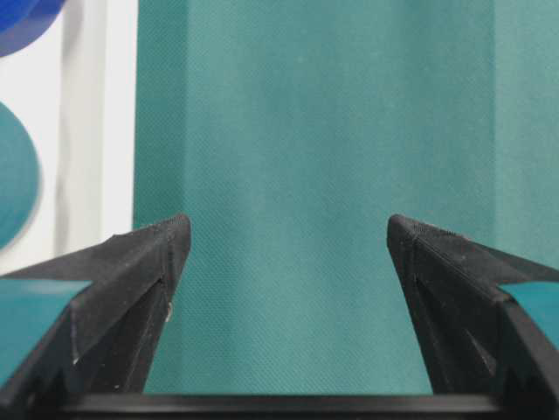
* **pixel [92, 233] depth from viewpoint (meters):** 0.225
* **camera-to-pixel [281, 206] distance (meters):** 0.228
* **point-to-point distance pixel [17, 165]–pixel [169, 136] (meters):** 0.059
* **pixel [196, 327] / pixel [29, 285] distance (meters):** 0.127
